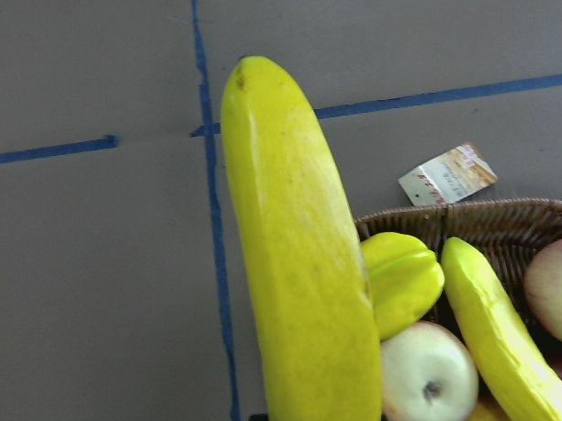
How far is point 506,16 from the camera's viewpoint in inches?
15.23

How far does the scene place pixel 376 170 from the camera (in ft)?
1.255

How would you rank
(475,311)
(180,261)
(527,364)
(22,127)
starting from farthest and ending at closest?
(22,127)
(180,261)
(475,311)
(527,364)

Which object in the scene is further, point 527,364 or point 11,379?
point 11,379

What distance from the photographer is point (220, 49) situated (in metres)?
0.410

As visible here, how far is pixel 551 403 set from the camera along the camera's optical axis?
0.265 meters

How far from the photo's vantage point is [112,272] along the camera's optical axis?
39.6 cm

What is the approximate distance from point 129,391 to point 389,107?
1.145ft

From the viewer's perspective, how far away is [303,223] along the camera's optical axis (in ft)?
0.389

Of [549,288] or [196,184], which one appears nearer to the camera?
[549,288]

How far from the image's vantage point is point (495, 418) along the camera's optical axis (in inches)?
11.37

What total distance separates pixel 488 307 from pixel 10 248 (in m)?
0.422

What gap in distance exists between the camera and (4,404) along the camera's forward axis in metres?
0.393

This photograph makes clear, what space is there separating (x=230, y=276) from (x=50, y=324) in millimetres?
176

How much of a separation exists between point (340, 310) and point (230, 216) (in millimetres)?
284

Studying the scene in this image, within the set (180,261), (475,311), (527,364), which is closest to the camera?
(527,364)

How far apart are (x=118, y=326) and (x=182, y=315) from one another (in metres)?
0.061

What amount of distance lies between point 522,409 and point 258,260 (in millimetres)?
246

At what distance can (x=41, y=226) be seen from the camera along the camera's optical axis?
408 mm

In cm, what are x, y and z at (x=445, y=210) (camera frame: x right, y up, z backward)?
(12.7, 0.0, -32.8)

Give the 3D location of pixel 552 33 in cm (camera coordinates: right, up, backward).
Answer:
(24.4, 16.0, -38.1)

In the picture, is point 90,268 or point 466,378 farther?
point 90,268

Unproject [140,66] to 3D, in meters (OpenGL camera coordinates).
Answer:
(-0.138, 0.142, -0.416)
